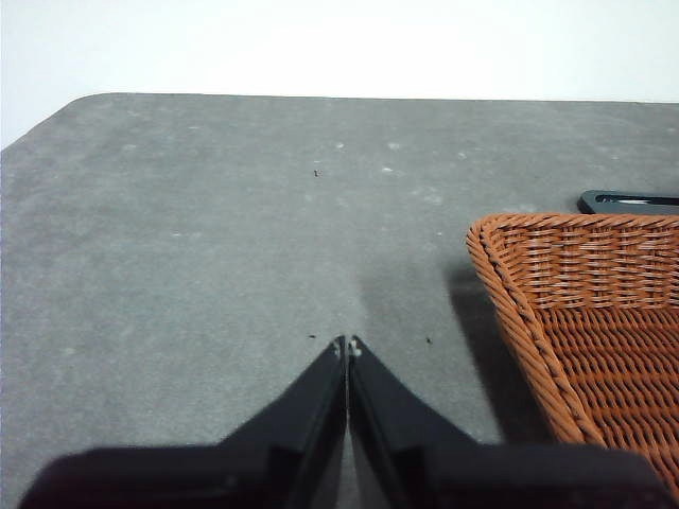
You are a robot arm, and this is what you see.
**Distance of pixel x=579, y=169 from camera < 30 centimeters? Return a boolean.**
False

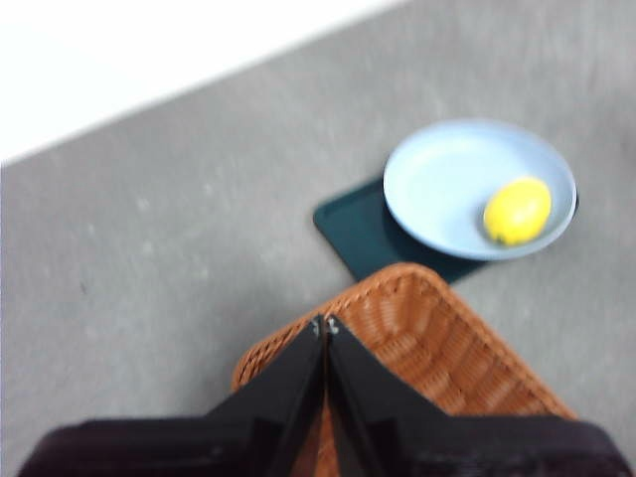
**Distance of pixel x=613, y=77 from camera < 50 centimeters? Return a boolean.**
False

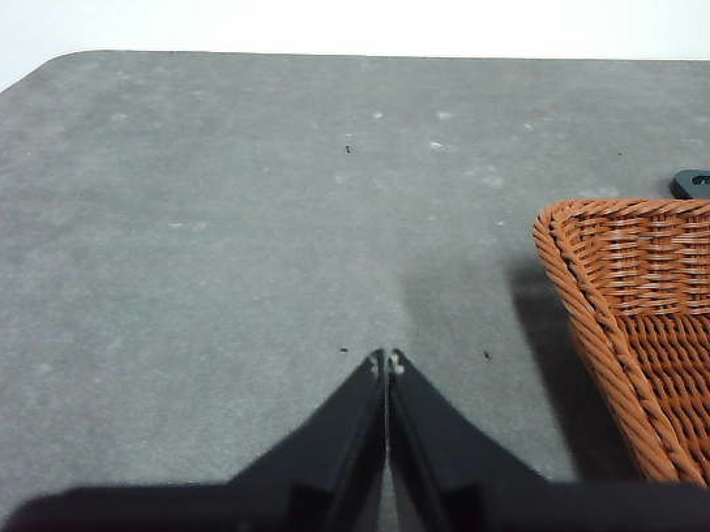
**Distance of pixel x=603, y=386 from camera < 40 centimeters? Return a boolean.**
True

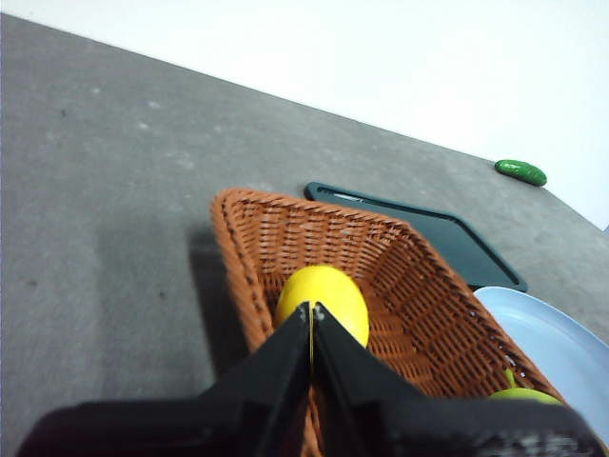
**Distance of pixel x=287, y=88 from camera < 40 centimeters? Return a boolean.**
False

